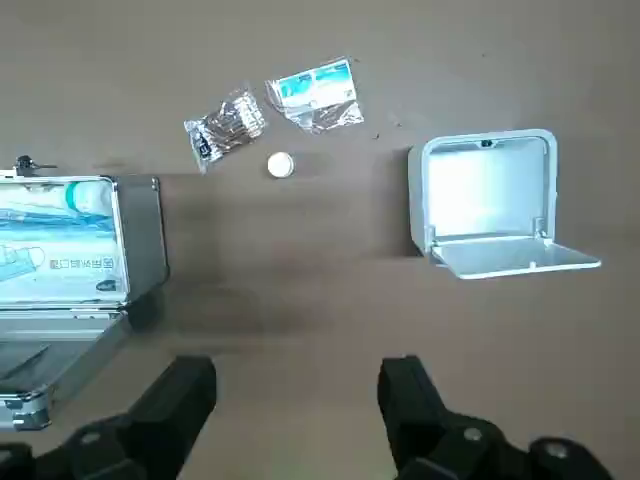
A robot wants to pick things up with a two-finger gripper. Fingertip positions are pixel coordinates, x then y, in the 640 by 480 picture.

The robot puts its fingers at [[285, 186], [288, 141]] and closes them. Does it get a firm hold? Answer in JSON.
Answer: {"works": true}

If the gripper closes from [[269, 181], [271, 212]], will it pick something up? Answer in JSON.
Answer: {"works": false, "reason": "misses"}

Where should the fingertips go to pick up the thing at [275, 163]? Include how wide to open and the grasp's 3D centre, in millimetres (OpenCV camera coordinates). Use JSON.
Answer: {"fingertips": [[283, 145], [283, 182]], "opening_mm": 50, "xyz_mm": [-54, -108, 524]}

